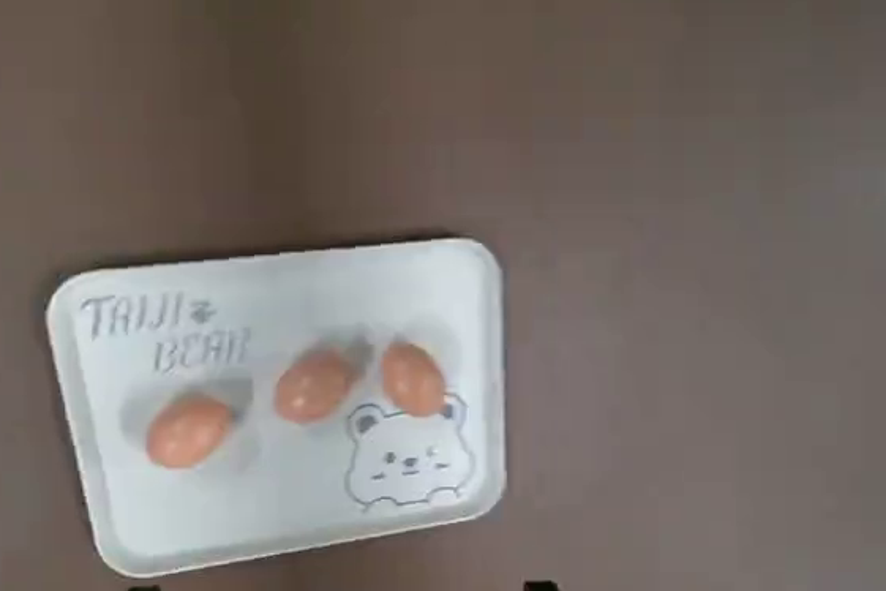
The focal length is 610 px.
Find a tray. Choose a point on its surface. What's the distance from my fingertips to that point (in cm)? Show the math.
Where the fingertips would meet: at (349, 586), depth ≈ 15.6 cm
Tray: at (114, 514), depth ≈ 43.8 cm
Forward = object depth − fingertip depth = 43.8 − 15.6 = 28.2 cm
Right of the fingertips ≈ -18.4 cm
Down from the fingertips ≈ 4.7 cm
Distance = √(forward² + right² + down²) = √(28.2² + (-18.4)² + 4.7²) = 34.0 cm
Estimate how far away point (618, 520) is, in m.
0.532
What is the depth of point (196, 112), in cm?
38.8
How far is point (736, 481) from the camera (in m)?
0.549
